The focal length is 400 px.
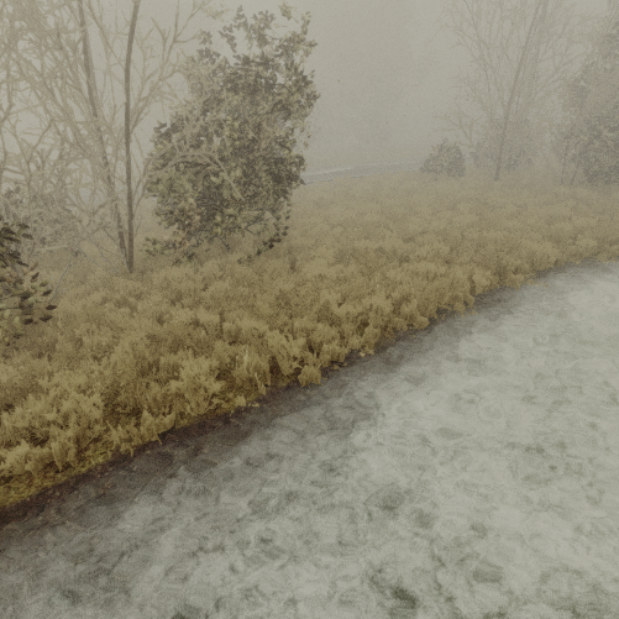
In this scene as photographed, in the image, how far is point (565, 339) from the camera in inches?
263

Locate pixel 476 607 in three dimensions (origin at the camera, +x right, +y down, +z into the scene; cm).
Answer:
(133, 236, 339)

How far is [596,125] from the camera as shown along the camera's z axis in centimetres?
1566

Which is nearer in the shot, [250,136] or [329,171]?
[250,136]

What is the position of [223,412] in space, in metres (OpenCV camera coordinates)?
(-1.10, 1.28, 5.14)

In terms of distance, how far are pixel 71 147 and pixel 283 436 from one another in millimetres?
7165

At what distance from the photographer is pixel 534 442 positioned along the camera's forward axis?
15.8 ft

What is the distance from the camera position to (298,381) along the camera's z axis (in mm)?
5684

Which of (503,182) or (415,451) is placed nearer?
(415,451)

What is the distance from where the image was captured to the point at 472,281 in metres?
8.44

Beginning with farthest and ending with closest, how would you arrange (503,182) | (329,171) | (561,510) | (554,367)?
(329,171)
(503,182)
(554,367)
(561,510)

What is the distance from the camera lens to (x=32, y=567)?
3585 mm

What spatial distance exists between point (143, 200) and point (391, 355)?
14593mm

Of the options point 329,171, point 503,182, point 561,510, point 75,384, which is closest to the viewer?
point 561,510

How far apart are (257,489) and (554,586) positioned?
271cm

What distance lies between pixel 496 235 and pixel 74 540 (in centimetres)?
997

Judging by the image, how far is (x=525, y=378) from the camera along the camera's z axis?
583 cm

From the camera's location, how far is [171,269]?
325 inches

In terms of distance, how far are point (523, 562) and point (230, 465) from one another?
2.90m

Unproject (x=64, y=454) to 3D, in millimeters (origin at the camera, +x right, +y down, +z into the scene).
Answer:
(-2675, 1559, 4461)

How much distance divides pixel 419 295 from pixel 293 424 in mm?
3661

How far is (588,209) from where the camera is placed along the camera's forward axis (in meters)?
12.2

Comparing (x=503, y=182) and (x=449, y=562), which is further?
(x=503, y=182)
